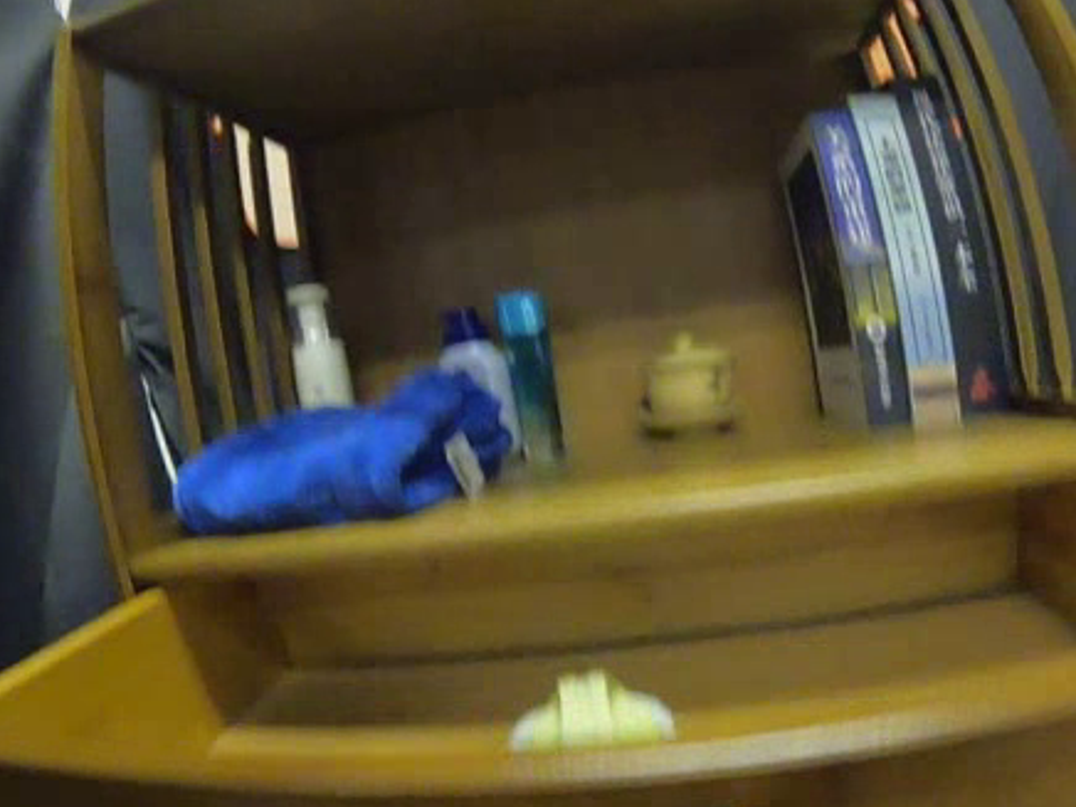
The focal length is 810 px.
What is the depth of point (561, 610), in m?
0.501
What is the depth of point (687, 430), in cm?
62.9
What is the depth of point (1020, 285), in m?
0.426
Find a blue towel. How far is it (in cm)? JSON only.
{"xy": [312, 467], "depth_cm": 43.4}
